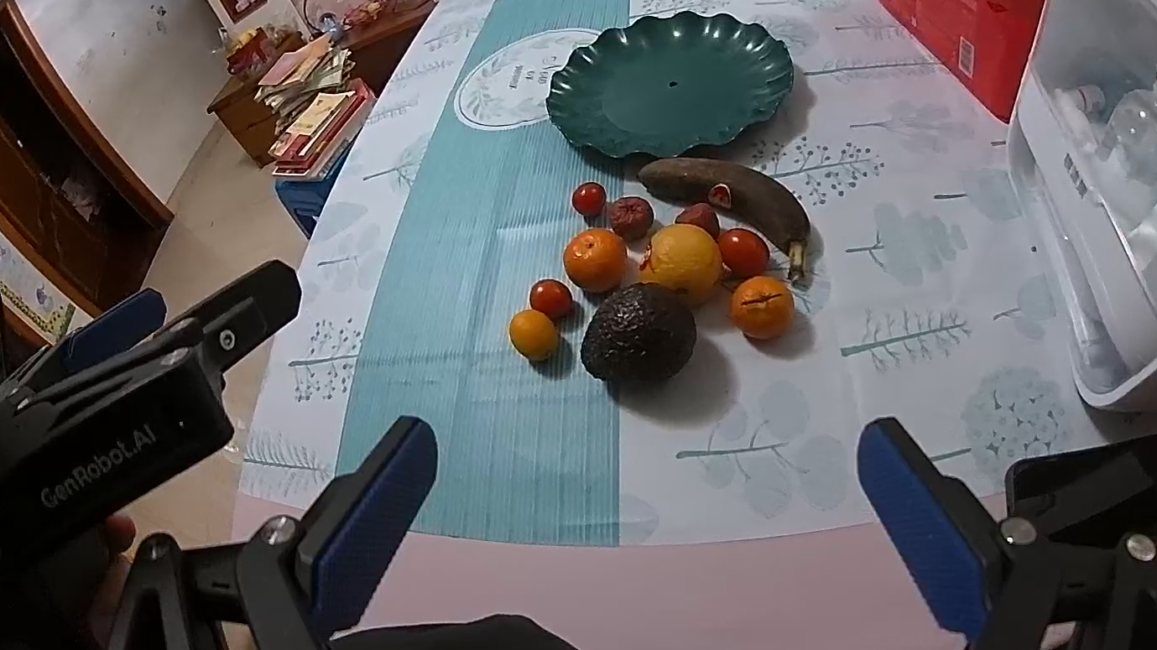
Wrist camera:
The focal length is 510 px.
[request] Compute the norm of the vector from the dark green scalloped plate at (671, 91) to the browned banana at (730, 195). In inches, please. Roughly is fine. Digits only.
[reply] 7
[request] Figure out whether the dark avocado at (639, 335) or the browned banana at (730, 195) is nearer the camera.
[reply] dark avocado
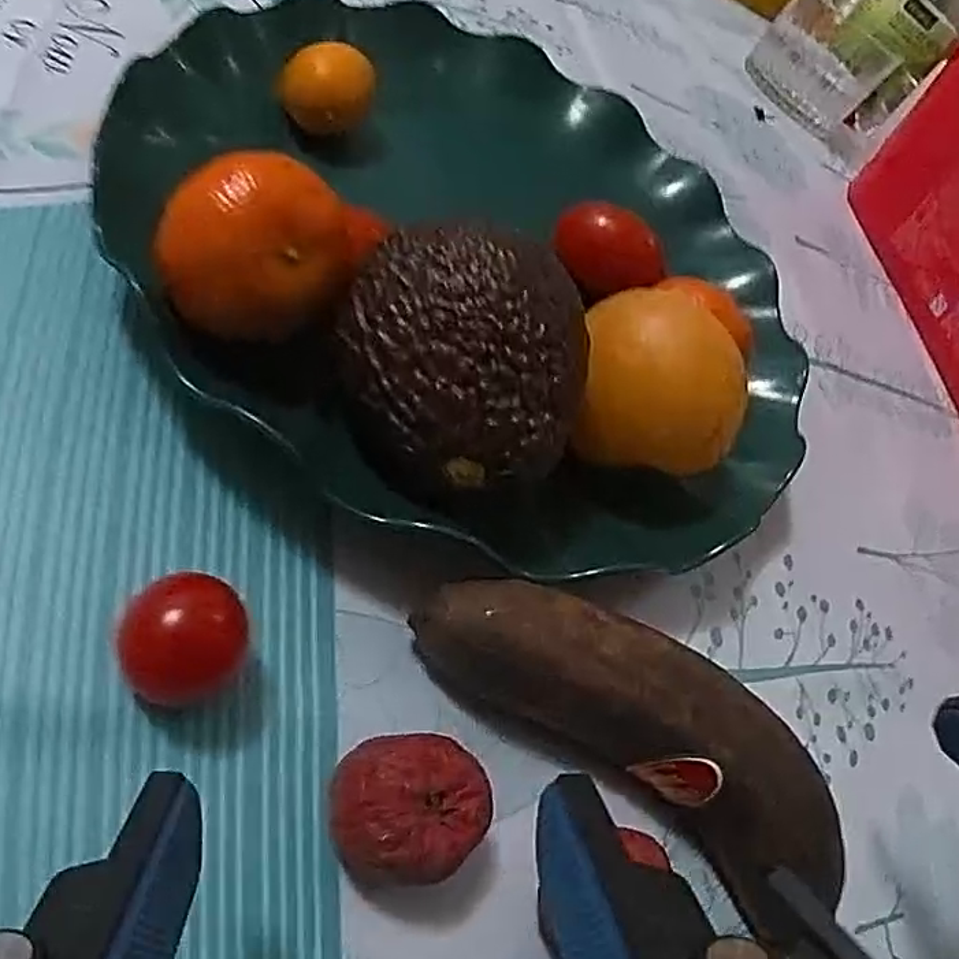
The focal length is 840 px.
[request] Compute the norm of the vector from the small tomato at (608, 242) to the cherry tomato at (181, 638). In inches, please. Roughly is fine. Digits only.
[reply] 7
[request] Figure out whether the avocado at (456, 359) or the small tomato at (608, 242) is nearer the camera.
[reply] avocado
